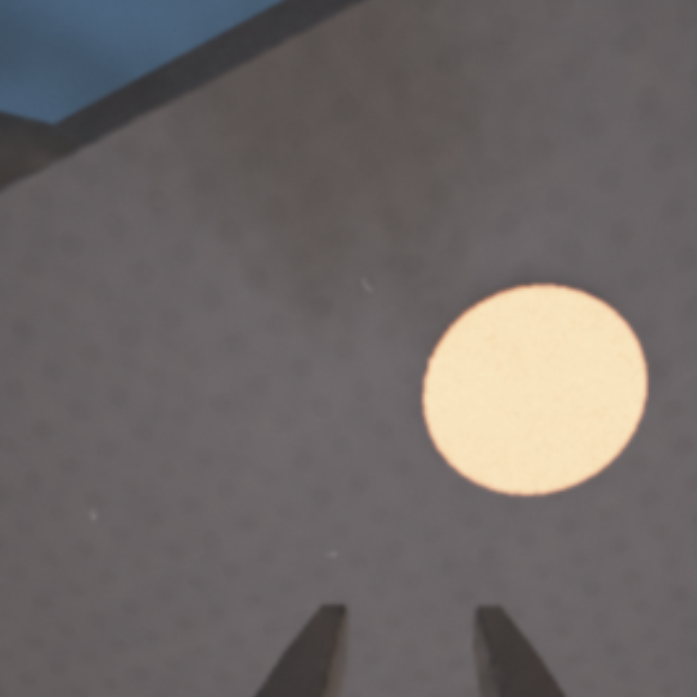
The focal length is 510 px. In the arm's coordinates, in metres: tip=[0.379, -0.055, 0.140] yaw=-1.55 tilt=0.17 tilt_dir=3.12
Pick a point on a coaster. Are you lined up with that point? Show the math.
Coaster: pixel (533, 389)
Going straight down, the gripper lands at: (414, 410)
Offset right in the image ≈ 0.052 m
Offset up in the image ≈ 0.012 m
Image right, in the arm's axes = (cos(yaw), sin(yaw)) = (cos(-1.55), sin(-1.55)) = (0.021, -1.000)
Image up, in the arm's axes = (-sin(yaw), cos(yaw)) = (1.000, 0.021)
Move = offset right · image right + offset up · image up = 0.052 · (0.021, -1.000) + 0.012 · (1.000, 0.021) = (0.013, -0.052) m
Goal = tip + move = (0.379, -0.055) + (0.013, -0.052) = (0.392, -0.107) m
Length of the move = √(0.013² + (-0.052)²) = 0.054 m
Lined up (within 0.02 m)? 0.054 ≥ 0.02, so no
